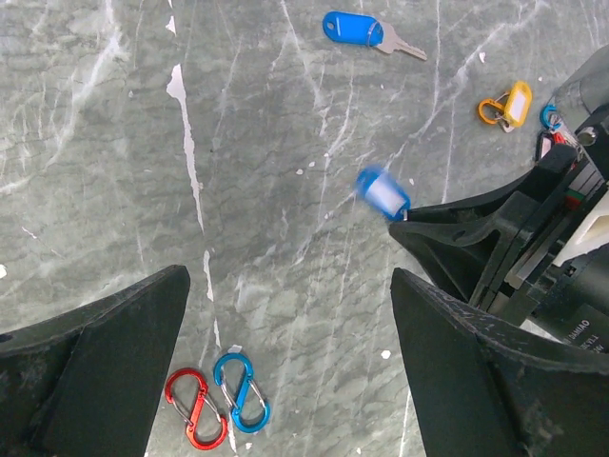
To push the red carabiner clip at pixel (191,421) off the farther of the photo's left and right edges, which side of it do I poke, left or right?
left
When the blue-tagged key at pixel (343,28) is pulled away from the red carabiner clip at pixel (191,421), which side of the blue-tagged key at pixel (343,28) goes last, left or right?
left
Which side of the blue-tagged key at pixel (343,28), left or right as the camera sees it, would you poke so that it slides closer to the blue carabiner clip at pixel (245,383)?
right
